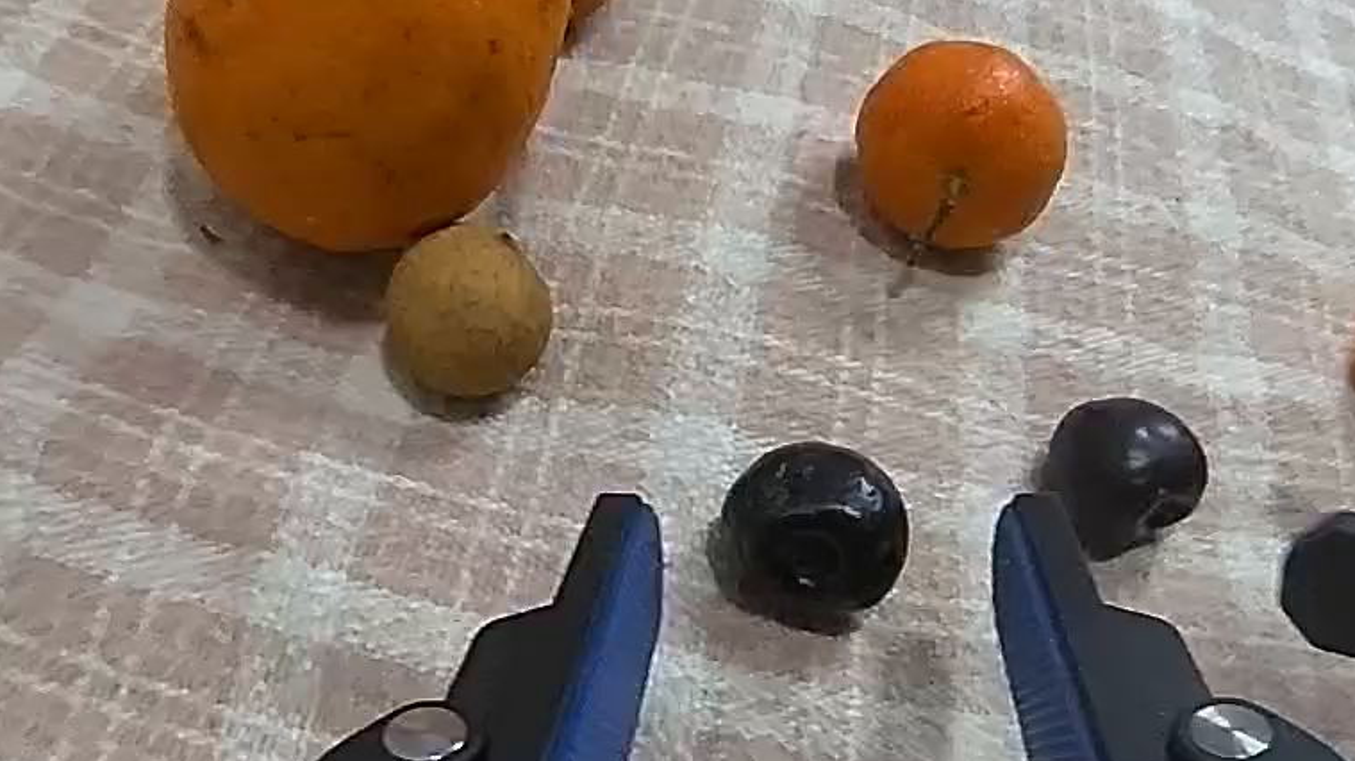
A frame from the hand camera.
<question>Of right or left, which half of the picture contains the large orange at <963, 131>? Return JSON.</question>
<answer>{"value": "right"}</answer>
<question>Which side of the dark wrinkled fruit at <1122, 461> would I tap, left or right as seen in the image, to move it farther from the larger orange fruit at <368, 2>? Return JSON.</question>
<answer>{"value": "left"}</answer>
<question>If the larger orange fruit at <368, 2> is to end up where the large orange at <963, 131> is now, must it go left or right in the camera view? Return JSON.</question>
<answer>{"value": "right"}</answer>
<question>Would turning the camera left swing it away from or toward the dark wrinkled fruit at <1122, 461>? Return JSON.</question>
<answer>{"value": "away from"}</answer>
